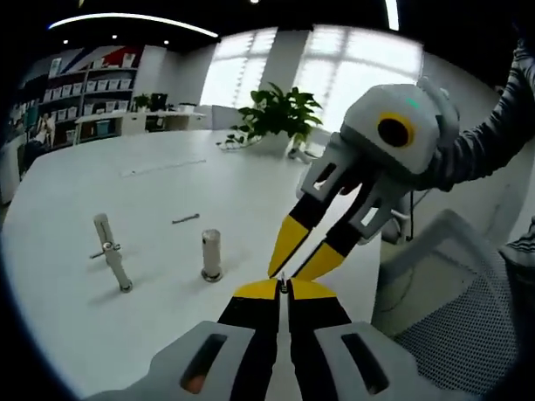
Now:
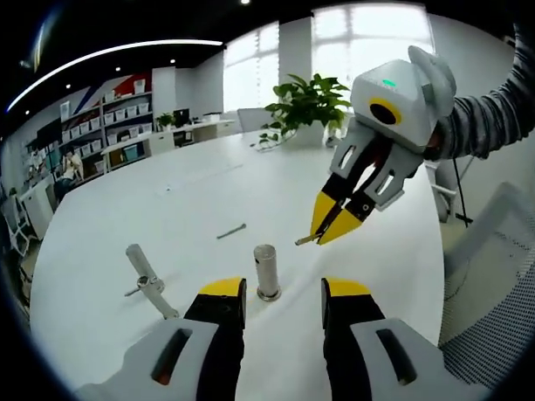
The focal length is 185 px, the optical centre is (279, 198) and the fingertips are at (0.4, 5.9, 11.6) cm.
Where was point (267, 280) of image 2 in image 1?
[210, 262]
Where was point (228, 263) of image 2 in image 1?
[180, 246]
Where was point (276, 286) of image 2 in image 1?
[218, 268]
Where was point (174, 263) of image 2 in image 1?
[133, 238]
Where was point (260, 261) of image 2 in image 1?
[207, 243]
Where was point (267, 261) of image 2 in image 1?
[212, 243]
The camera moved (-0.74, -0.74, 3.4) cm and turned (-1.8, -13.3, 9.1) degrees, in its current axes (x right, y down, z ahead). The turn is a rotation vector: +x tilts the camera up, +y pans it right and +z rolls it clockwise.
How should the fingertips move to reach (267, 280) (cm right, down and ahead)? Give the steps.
Match in image 1: (210, 262)
Lens distortion: small
Without the rotation = (210, 262) rotated by (1.8, 13.3, -9.1) degrees = (266, 259)
Disparity in y = 259 - 280 = -21 px
Pixels from centre = 259 - 198 = 61 px
Depth = (focal length · move down - pixels from centre · move ahead) / disparity = (185 · (-0.74) - 61 · 3.4) / (-21) = (-136.9 - 207.4) / (-21) = -344.3 / (-21) = 16.4 cm
Right of the camera ≈ -1.2 cm
Down from the camera ≈ 7.8 cm
Offset = (right, down, depth) - fingertips = (-1.2, 7.8, 16.4) - (0.4, 5.9, 11.6) = (-1.6, 1.9, 4.8) cm
Is that point where the fingertips would close? no
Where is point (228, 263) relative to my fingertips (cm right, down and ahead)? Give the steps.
Match in image 1: (180, 246)
Lens distortion: too large to triangulate
Depth ≈ 22.2 cm
Right of the camera ≈ -6.6 cm
Down from the camera ≈ 8.3 cm
Offset = (right, down, depth) - fingertips = (-6.6, 8.3, 22.2) - (0.4, 5.9, 11.6) = (-7.0, 2.4, 10.6) cm
Is that point where the fingertips would close? no
